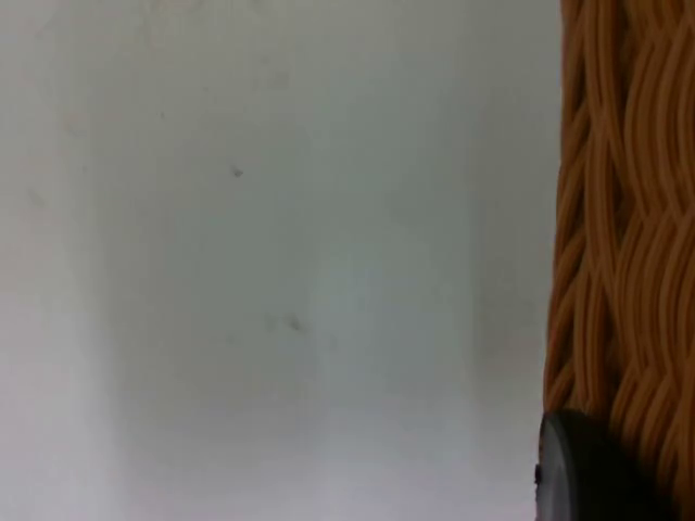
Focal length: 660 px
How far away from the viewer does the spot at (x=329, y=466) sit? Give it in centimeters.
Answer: About 25.8 centimetres
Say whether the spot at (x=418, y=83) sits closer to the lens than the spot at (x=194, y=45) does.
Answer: No
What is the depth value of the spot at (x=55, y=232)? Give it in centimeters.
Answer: About 21.4 centimetres
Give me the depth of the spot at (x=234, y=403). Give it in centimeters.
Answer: About 24.1 centimetres
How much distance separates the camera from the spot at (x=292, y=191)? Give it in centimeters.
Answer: About 24.4 centimetres
